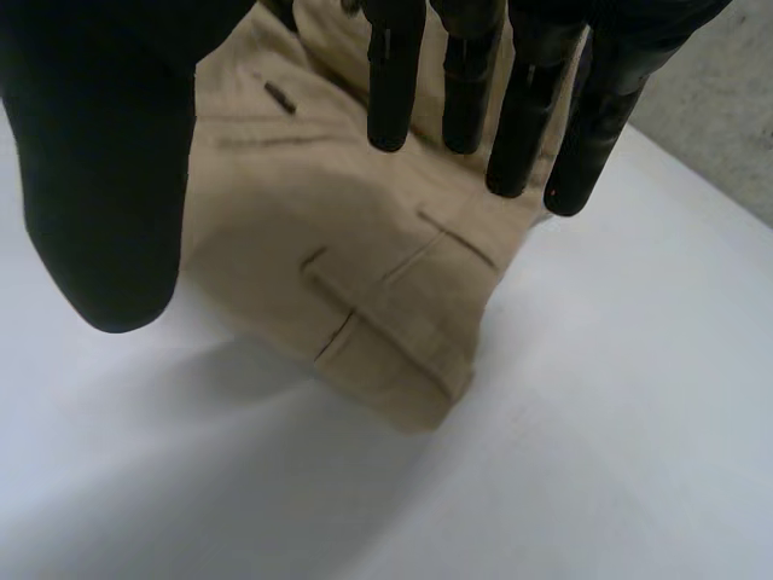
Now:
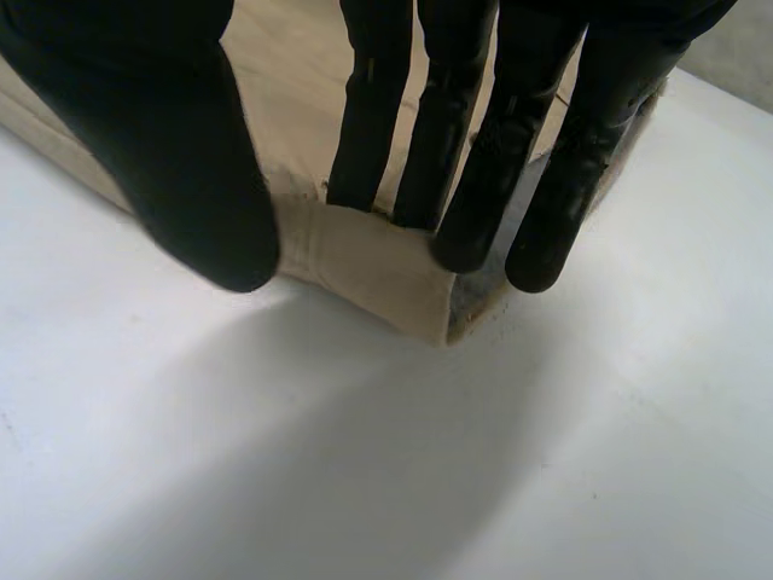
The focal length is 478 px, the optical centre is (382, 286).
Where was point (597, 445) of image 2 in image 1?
[601, 550]
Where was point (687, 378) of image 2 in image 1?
[670, 482]
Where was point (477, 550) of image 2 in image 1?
out of view
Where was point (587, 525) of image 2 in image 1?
out of view
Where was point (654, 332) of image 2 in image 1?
[643, 434]
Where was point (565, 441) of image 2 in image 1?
[576, 547]
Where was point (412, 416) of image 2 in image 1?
[452, 522]
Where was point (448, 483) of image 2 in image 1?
out of view
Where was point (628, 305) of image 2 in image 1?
[622, 405]
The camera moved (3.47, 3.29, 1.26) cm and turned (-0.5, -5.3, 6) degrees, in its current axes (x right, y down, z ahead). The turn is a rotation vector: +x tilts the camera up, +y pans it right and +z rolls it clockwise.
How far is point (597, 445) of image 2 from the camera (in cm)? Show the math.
Match in image 1: (601, 550)
Lens distortion: small
Without the rotation = (601, 550) rotated by (0.5, 5.3, -6) degrees = (684, 530)
Disparity in x = 684 - 597 = 87 px
Pixels from centre = 684 - 382 = 302 px
Depth = (focal length · move right - pixels from centre · move ahead) / disparity = (478 · 3.47 - 302 · 1.26) / 87 = (1658.66 - 380.52) / 87 = 1278.14 / 87 = 14.7 cm
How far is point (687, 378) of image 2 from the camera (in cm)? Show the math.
Match in image 1: (670, 482)
Lens distortion: small
Without the rotation = (670, 482) rotated by (0.5, 5.3, -6) degrees = (753, 454)
Disparity in y = 454 - 378 = 76 px
Pixels from centre = 454 - 286 = 168 px
Depth = (focal length · move down - pixels from centre · move ahead) / disparity = (478 · 3.29 - 168 · 1.26) / 76 = (1572.62 - 211.68) / 76 = 1360.94 / 76 = 17.9 cm
